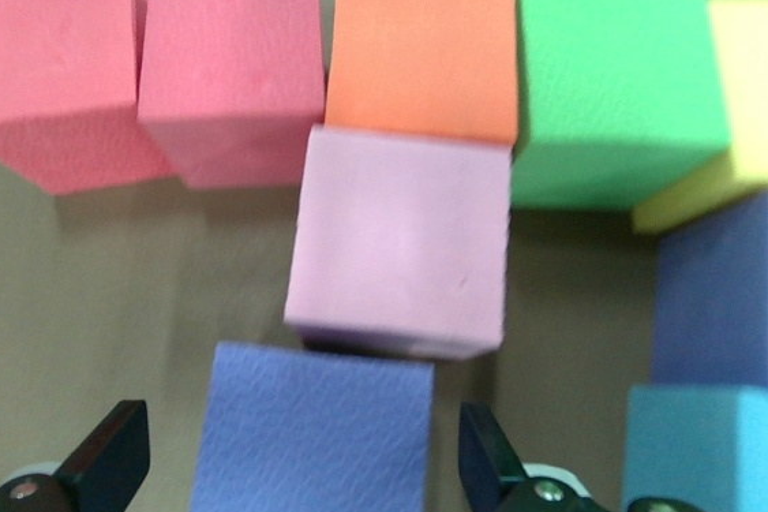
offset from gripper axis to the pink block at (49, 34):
left by 0.086 meters; up by 0.127 meters
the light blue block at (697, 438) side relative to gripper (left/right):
right
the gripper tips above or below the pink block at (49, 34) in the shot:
below
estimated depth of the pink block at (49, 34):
0.176 meters
